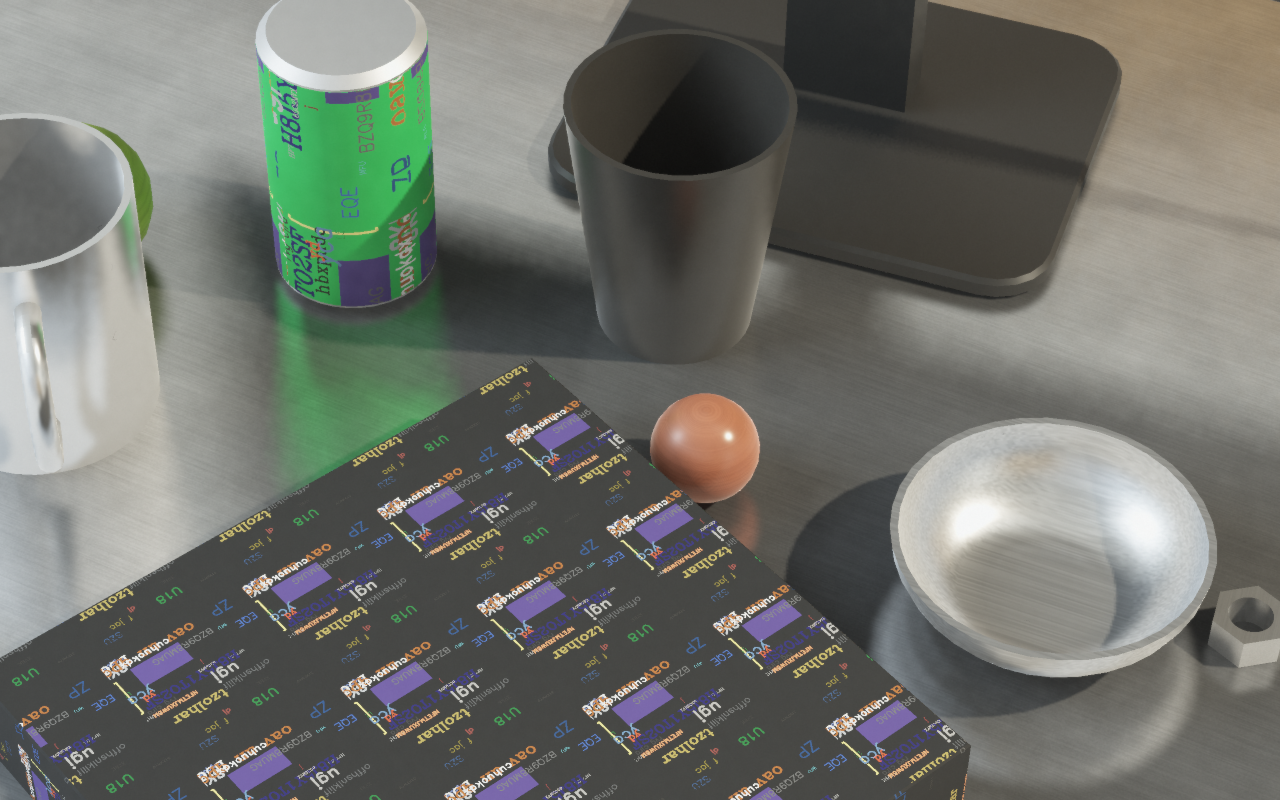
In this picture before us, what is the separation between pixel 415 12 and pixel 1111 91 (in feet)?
1.068

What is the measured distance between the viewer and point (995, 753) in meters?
1.121

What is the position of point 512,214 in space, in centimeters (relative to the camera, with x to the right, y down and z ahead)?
(-5.3, -7.8, 131.8)

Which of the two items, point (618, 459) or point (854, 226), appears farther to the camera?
point (854, 226)

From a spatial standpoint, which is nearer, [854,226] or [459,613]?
[459,613]

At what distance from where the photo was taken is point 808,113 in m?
1.351

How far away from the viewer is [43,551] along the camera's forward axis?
1.183 m

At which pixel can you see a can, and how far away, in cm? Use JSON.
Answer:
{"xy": [348, 147], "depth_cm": 121.0}

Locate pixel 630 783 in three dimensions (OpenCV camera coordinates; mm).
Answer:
(-3, 129, 1057)

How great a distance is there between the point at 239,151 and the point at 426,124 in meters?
0.140

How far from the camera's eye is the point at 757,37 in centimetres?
138.6

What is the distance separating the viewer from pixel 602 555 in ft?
3.701

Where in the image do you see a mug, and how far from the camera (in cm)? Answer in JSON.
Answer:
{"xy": [70, 300], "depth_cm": 115.4}

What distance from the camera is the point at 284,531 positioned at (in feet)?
3.721

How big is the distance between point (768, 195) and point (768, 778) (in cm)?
25.0

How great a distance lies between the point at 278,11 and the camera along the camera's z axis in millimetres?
1216

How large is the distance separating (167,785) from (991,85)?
51.4 centimetres

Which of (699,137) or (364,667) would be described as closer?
(364,667)

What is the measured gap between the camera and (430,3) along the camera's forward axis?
55.75 inches
